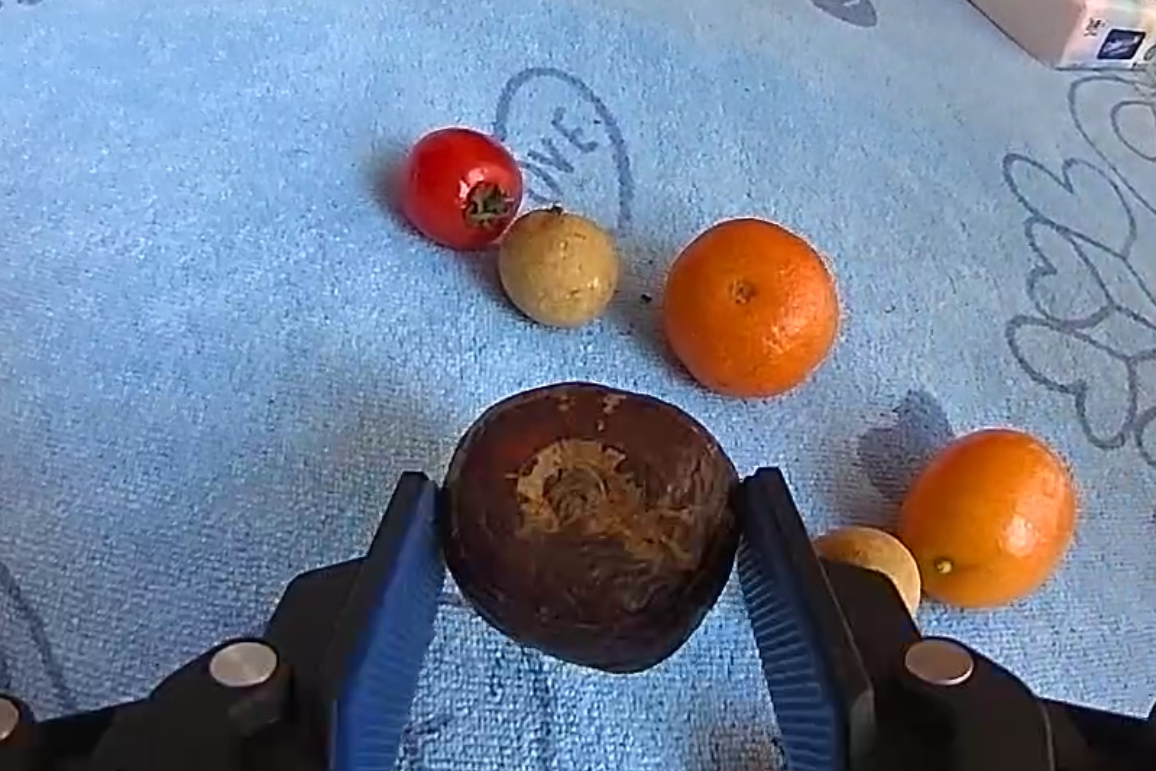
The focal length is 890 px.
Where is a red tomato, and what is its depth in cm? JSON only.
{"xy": [457, 190], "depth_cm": 20.3}
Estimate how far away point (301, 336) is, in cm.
17.9
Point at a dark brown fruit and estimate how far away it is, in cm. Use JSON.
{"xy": [586, 502], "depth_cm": 11.1}
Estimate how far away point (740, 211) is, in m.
0.256
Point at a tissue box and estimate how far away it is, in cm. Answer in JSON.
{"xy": [1077, 13], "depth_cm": 41.2}
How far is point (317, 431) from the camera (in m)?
0.165
